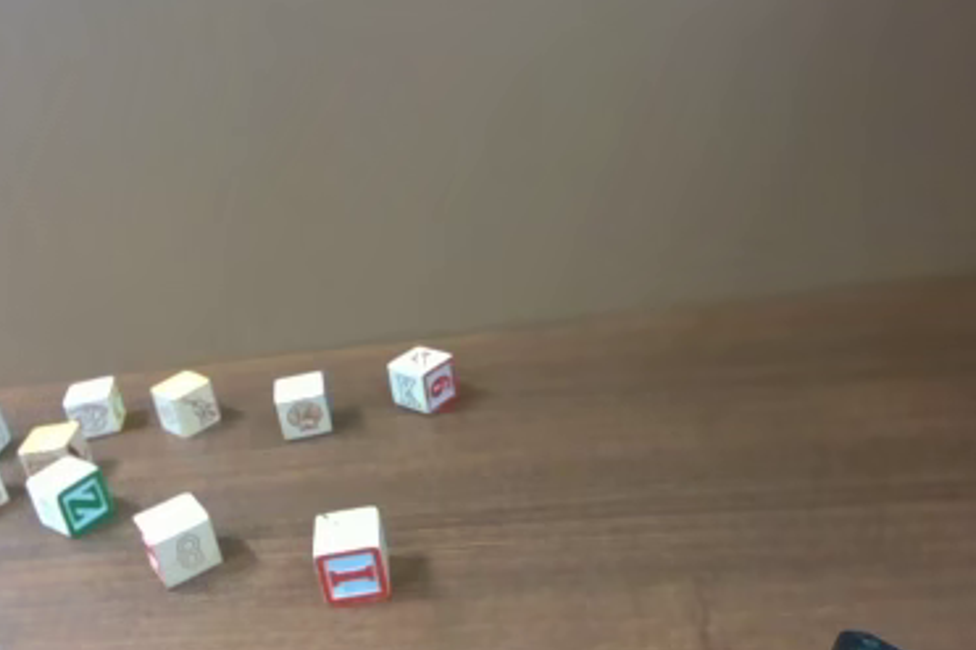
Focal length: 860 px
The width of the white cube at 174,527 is thirty-one millimetres.
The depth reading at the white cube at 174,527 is four hundred ten millimetres.
